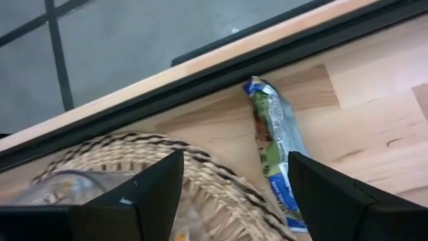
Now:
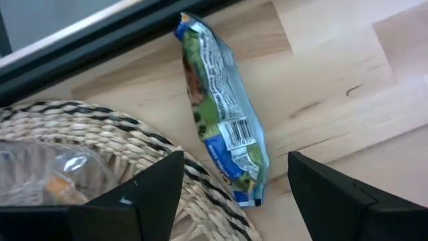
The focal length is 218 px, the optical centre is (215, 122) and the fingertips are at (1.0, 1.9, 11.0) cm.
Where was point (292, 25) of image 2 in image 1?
[341, 84]
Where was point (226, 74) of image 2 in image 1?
[285, 124]
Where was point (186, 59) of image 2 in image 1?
[257, 113]
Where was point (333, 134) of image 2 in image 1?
[374, 177]
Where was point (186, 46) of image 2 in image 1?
[257, 103]
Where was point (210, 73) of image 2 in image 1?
[275, 125]
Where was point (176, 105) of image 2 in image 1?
[240, 143]
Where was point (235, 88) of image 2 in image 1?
[292, 134]
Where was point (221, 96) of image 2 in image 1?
[283, 143]
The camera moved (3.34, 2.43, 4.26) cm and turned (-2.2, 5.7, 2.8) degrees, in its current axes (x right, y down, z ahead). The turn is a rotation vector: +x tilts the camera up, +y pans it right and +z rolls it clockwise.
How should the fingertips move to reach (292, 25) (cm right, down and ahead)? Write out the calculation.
In image 1: (341, 84)
Lens distortion: small
Corrected for the turn = (341, 84) rotated by (2.2, -5.7, -2.8) degrees = (312, 72)
Parallax in y = 72 - 25 = 47 px
Pixels from centre = 72 - 122 = -50 px
Depth = (focal length * move down - pixels from centre * move ahead) / parallax = (218 * 2.43 - (-50) * 4.26) / 47 = (529.74 - (-213)) / 47 = 742.74 / 47 = 15.8 cm
Right of the camera = (x - centre x) * depth / focal length = (292 - 215) * 15.8 / 218 = 5.6 cm
Down from the camera = (y - centre y) * depth / focal length = (25 - 122) * 15.8 / 218 = -7.0 cm
From the fingertips = (right, down, depth) - fingertips = (5.6, -7.0, 15.8) - (1.0, 1.9, 11.0) = (4.6, -8.9, 4.8) cm
Would closing now pinch that exact spot? no
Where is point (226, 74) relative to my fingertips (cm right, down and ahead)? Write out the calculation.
In image 1: (285, 124)
Lens distortion: small
Corrected for the turn = (285, 124) rotated by (2.2, -5.7, -2.8) degrees = (262, 113)
Parallax in y = 113 - 74 = 39 px
Pixels from centre = 113 - 122 = -9 px
Depth = (focal length * move down - pixels from centre * move ahead) / parallax = (218 * 2.43 - (-9) * 4.26) / 39 = (529.74 - (-38.34)) / 39 = 568.08 / 39 = 14.6 cm
Right of the camera = (x - centre x) * depth / focal length = (226 - 215) * 14.6 / 218 = 0.7 cm
Down from the camera = (y - centre y) * depth / focal length = (74 - 122) * 14.6 / 218 = -3.2 cm
From the fingertips = (right, down, depth) - fingertips = (0.7, -3.2, 14.6) - (1.0, 1.9, 11.0) = (-0.3, -5.1, 3.6) cm
Would closing now pinch that exact spot? no
